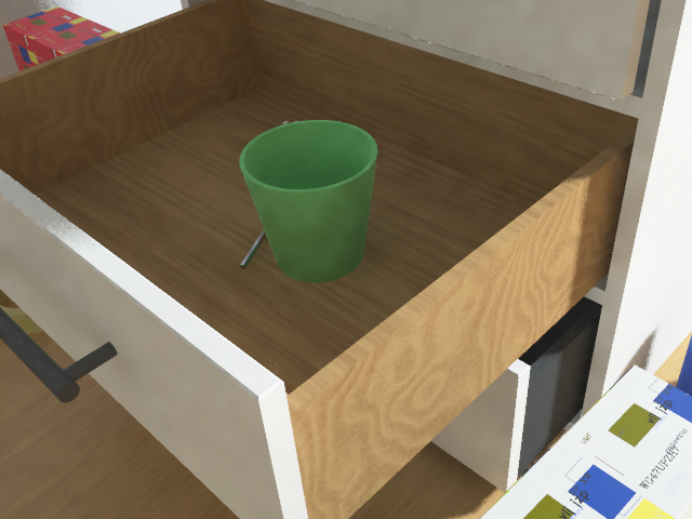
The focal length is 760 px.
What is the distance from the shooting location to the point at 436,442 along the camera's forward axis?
55.1cm

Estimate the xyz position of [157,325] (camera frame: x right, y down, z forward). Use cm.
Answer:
(-7.7, 2.7, 31.0)

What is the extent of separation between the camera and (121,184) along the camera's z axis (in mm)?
609

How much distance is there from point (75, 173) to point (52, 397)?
0.618 feet

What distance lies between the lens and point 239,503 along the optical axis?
13.86 inches

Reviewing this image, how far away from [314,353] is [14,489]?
0.926 ft

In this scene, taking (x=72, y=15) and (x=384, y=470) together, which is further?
(x=72, y=15)

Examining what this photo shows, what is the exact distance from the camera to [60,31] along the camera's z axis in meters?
0.701

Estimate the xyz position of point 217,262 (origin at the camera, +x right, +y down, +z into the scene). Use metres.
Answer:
(-0.088, 0.002, 0.521)

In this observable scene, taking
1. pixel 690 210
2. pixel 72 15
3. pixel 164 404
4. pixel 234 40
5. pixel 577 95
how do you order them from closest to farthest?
pixel 164 404, pixel 577 95, pixel 690 210, pixel 234 40, pixel 72 15

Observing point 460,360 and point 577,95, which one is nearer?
point 460,360

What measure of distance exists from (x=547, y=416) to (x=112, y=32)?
19.73 inches

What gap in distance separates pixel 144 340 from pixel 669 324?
419mm

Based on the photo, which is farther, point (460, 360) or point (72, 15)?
point (72, 15)

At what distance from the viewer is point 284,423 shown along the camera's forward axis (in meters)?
0.287

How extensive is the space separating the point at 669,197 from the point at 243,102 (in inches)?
15.81

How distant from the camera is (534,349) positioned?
61.8 cm

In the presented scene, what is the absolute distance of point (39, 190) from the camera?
1.994 ft

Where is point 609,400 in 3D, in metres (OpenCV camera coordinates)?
(0.116, 0.062, 0.334)

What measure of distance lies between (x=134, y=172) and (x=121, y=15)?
43.3cm

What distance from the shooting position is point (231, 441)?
1.032 ft

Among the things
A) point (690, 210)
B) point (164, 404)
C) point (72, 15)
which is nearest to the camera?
point (164, 404)

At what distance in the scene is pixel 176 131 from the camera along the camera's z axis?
0.673 metres
